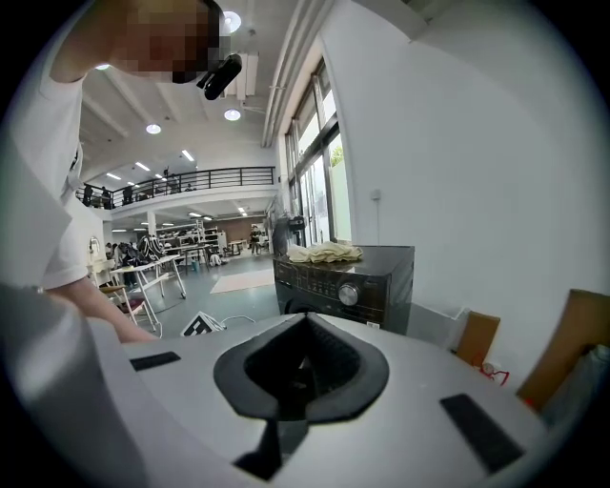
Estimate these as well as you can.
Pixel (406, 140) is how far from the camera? 0.77 m
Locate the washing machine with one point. (349, 276)
